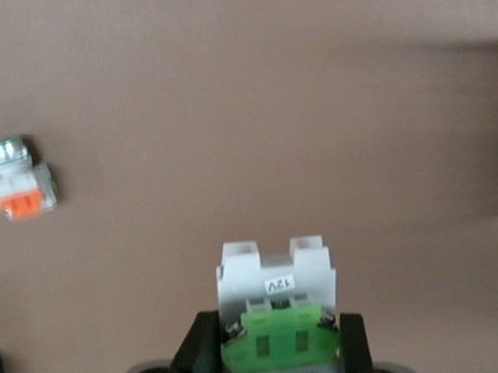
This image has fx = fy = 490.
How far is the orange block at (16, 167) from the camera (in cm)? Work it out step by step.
Physical span ≈ 6.5 cm
Edge pixels: (7, 139), (32, 216)
Span in the image = √((32 - 7)² + (216 - 139)²) = 81 px
Distance from the camera = focal length × physical span / span in the image = 490 × 6.5 / 81 = 39.3 cm
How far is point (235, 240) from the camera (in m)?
0.45
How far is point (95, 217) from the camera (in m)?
0.43
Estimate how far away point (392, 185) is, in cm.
45.7
